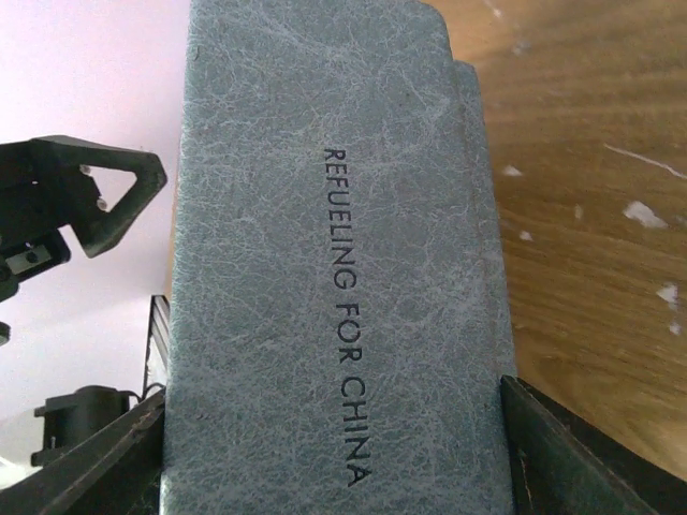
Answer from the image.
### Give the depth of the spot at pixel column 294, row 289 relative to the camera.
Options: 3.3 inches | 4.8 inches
3.3 inches

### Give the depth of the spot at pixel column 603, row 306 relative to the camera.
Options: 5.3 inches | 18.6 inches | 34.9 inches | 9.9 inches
5.3 inches

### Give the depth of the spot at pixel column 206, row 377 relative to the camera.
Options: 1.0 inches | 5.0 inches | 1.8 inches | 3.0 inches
3.0 inches

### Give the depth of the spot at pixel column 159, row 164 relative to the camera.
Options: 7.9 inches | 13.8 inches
7.9 inches

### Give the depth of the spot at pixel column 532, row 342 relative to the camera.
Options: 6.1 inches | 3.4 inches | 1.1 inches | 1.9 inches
6.1 inches

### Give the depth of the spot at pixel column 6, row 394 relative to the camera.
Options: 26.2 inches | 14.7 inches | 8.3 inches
26.2 inches

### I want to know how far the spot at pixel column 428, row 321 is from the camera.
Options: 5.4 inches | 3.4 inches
3.4 inches

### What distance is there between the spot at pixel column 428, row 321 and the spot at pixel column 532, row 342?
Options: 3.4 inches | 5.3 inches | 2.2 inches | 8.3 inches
3.4 inches

